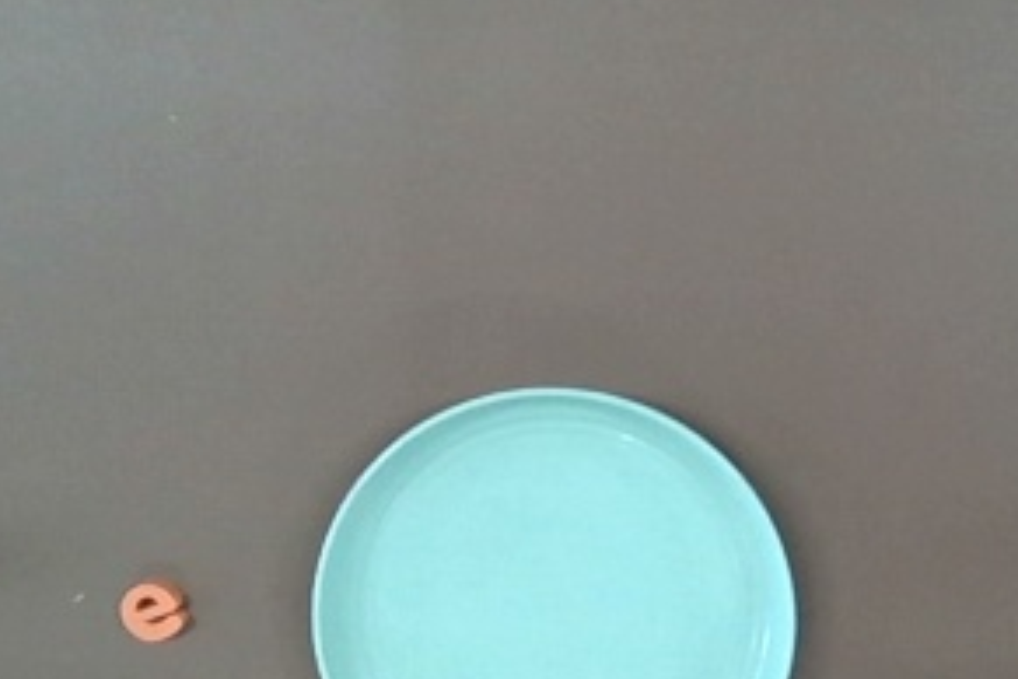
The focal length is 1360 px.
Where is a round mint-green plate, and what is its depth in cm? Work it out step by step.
Location: (554, 614)
Edges: (313, 619), (795, 619)
Size in the image = 795 - 313 = 482 px
True size ≈ 19.9 cm
Depth = focal length × true size / size in the image = 1360 × 19.9 / 482 = 56.1 cm
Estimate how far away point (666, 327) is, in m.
0.554
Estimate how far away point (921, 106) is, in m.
0.534
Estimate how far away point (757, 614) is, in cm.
56.6
